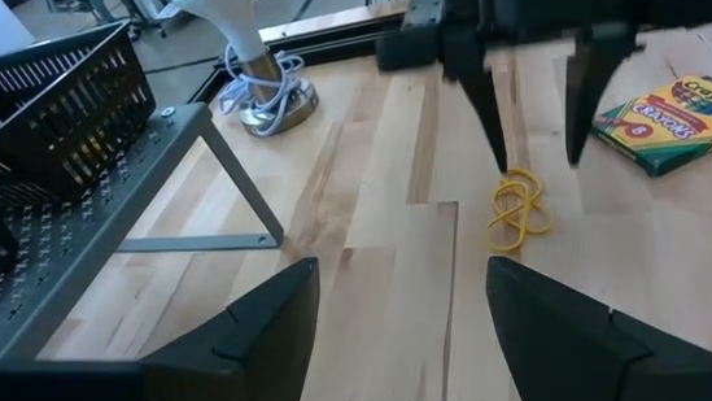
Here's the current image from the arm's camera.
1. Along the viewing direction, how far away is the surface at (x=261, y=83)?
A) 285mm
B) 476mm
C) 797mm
B)
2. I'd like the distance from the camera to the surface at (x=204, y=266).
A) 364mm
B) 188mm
A)
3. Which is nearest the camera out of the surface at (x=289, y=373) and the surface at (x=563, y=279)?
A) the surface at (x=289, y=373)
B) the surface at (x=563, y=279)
A)
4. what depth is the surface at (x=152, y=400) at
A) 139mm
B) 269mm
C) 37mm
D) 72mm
C)
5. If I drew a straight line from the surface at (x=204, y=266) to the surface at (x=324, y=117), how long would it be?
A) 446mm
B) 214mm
B)
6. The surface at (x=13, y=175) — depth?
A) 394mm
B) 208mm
B)
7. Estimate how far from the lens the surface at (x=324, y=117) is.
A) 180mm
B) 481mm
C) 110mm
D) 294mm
B)
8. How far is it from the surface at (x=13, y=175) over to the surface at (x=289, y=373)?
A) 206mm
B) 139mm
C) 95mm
A)
